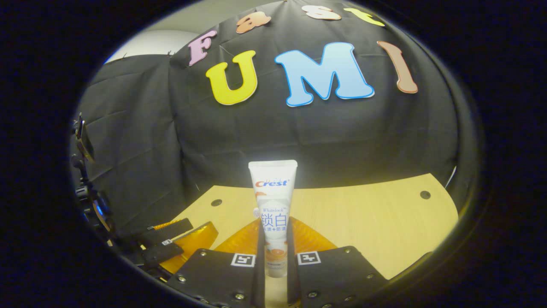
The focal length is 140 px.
**What is the depth value of the desktop at pixel <363, 222>?
A: 12.3 in
B: 51.5 in
C: 19.8 in
D: 31.9 in**
A

**Which one is farther, camera-wise: point <232, 173> or point <366, 128>?
A: point <232, 173>
B: point <366, 128>**
A

**For this image, is point <279, 260> less than 11 in away from the camera?
A: No
B: Yes**
B

**Looking at this photo, what's the depth of the white toothpaste tube at pixel <273, 192>?
A: 1.3 in
B: 8.0 in
C: 4.4 in
D: 2.4 in**
C

**depth check: point <357, 148> vs point <205, 141>, which is farther
A: point <357, 148>
B: point <205, 141>**
B

**How far off is point <205, 252> from whoever took this picture?
A: 0.8 in
B: 1.5 in
C: 5.0 in
D: 2.7 in**
D

**Could you estimate how far point <220, 213> is from the camera?
A: 20.7 in
B: 40.5 in**
A

